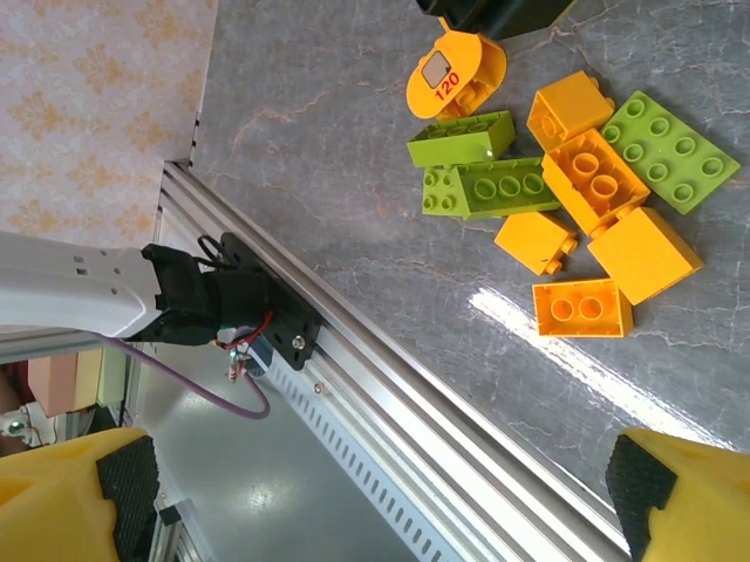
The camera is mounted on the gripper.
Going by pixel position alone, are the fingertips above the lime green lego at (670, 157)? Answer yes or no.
No
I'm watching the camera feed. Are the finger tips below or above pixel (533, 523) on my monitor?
Above
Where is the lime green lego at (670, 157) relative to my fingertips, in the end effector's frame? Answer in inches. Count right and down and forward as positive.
[+5.8, -1.0, +6.5]
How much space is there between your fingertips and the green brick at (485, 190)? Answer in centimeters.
20.4
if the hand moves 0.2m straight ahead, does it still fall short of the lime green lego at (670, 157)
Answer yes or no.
No
